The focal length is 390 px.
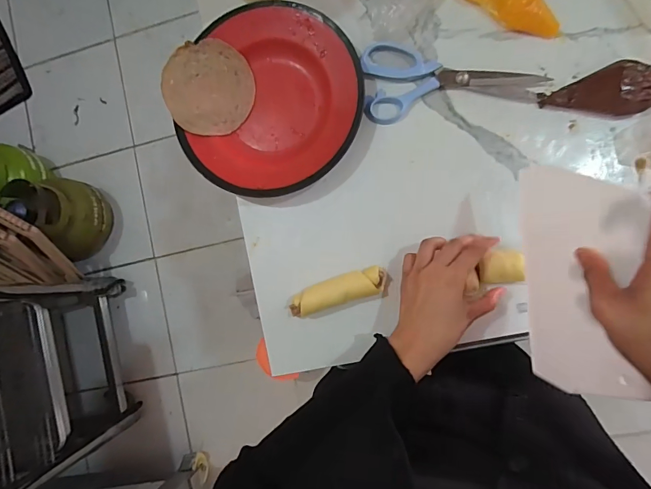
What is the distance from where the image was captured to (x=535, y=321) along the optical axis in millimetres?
366

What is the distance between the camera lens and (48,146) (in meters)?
1.475

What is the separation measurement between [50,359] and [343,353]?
100.4 cm

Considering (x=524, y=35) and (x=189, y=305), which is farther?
(x=189, y=305)

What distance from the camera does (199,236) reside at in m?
1.416

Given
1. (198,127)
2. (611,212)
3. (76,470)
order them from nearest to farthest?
1. (611,212)
2. (198,127)
3. (76,470)

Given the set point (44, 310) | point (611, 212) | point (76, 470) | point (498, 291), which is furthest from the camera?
point (76, 470)

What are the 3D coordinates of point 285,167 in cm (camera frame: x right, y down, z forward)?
(-4.6, -8.7, 44.7)

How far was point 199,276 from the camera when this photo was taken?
4.642ft

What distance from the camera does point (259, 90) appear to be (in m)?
0.467

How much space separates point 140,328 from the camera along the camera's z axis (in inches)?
55.26

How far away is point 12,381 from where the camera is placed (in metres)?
0.969

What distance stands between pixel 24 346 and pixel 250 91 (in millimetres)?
975

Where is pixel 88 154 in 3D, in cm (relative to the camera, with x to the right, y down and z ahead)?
(-87.2, -33.1, 145.3)

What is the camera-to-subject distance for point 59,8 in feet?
4.818

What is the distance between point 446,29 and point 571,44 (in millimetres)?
131

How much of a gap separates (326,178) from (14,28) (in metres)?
1.734

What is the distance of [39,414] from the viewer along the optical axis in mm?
1003

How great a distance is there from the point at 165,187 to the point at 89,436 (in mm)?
819

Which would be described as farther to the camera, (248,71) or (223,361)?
(223,361)

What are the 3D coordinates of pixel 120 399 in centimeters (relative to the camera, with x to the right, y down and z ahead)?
(-67.5, 51.1, 130.1)

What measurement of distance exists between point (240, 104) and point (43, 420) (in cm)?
102.8

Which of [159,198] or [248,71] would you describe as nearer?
[248,71]
